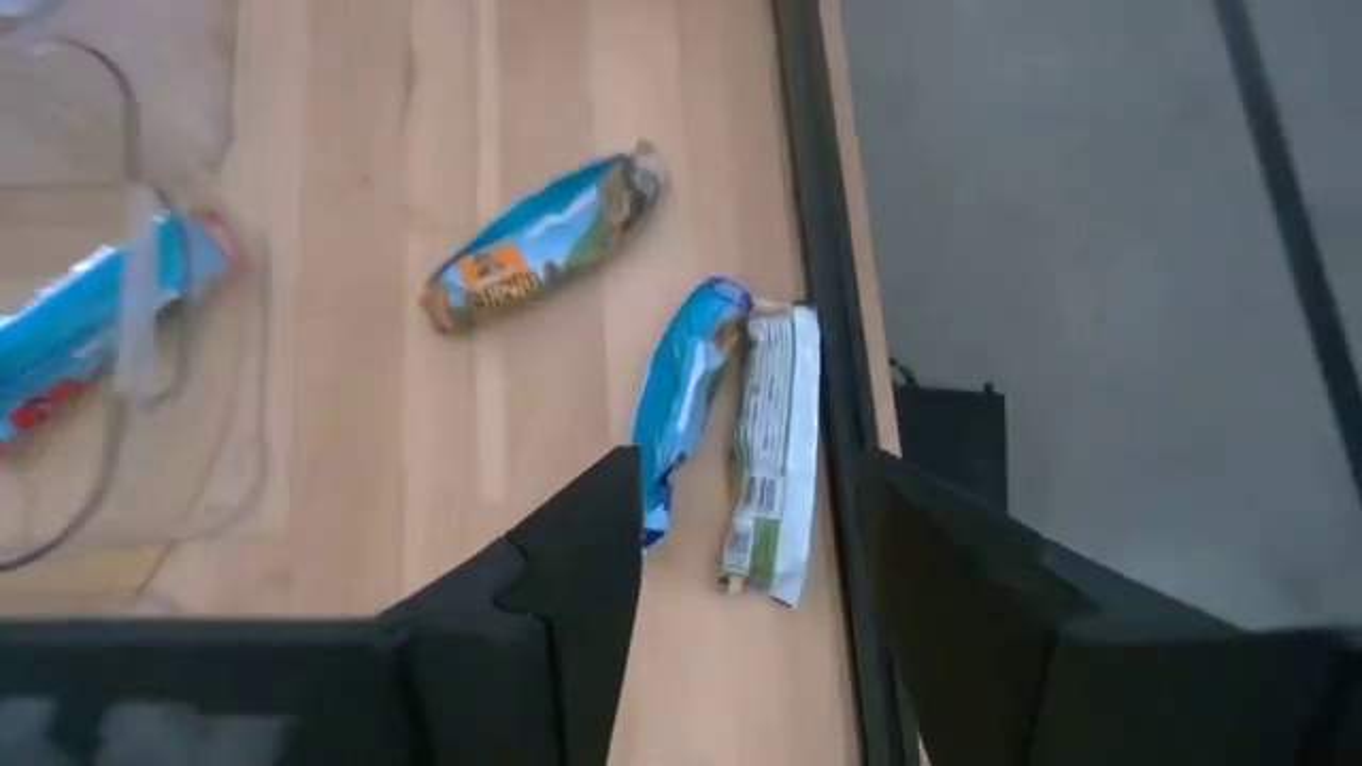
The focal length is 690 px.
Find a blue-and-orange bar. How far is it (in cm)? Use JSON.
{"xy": [541, 235], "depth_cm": 31.8}
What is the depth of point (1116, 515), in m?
1.28
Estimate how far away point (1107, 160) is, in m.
1.45
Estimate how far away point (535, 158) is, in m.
0.34
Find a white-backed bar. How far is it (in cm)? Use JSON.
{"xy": [771, 445], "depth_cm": 30.0}
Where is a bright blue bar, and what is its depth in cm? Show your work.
Position in the image: (686, 405)
Endpoints: (640, 395), (704, 419)
Size in the image = √((704 - 640)² + (419 - 395)²) = 68 px
Actual size ≈ 3.0 cm
Depth = focal length · actual size / size in the image = 690 · 3.0 / 68 = 30.4 cm
